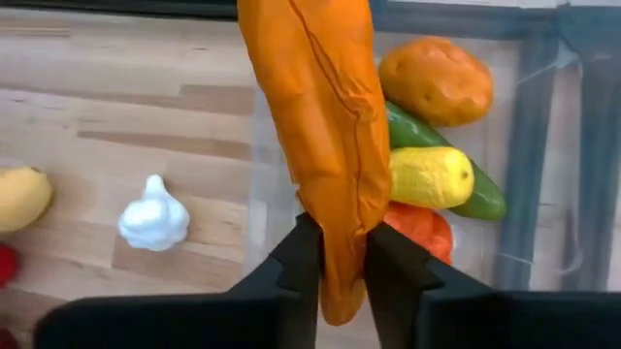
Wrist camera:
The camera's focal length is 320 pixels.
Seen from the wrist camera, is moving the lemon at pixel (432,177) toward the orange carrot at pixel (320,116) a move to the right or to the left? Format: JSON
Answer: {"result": "left"}
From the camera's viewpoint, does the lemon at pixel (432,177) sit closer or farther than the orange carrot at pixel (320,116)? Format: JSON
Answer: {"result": "farther"}
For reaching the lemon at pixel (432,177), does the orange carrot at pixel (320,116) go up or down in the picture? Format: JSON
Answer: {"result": "down"}
